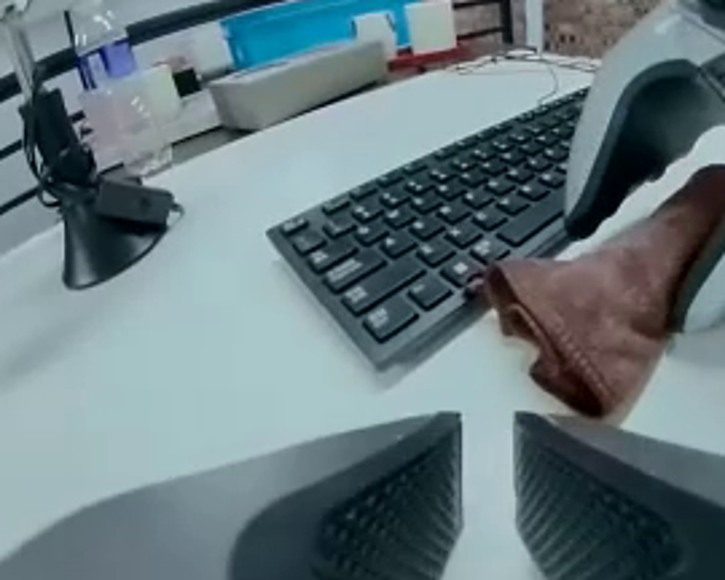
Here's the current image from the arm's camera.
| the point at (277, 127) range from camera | 49.2 centimeters |
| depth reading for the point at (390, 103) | 46.7 centimeters |
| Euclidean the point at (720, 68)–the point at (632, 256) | 8.3 centimeters |
